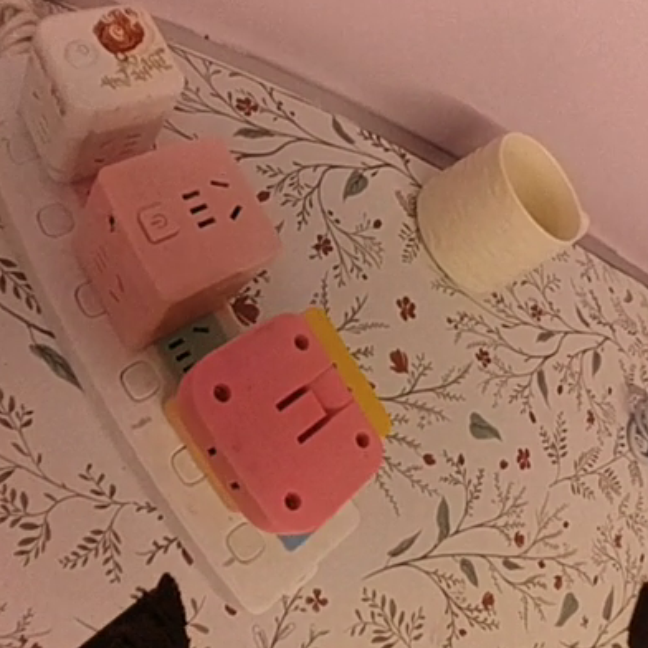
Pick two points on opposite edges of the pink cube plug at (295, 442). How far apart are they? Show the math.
True span ≈ 6.5 cm
Edges: (229, 340), (339, 510)
Span in the image = √((339 − 229)² + (510 − 340)²) = 202 px
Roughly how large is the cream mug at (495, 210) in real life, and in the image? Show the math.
True span ≈ 9.2 cm
Edges: (464, 159), (532, 270)
Span in the image = √((532 − 464)² + (270 − 159)²) = 130 px
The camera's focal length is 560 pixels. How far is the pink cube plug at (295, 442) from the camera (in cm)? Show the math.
Depth = focal length × true span ÷ span in the image = 560 × 6.5 ÷ 202 = 18.0 cm
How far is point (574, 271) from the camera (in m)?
0.54
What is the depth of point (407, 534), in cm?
32.1
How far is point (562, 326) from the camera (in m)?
0.49
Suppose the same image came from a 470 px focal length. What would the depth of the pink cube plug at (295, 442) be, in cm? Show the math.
Depth = focal length × true span ÷ span in the image = 470 × 6.5 ÷ 202 = 15.1 cm
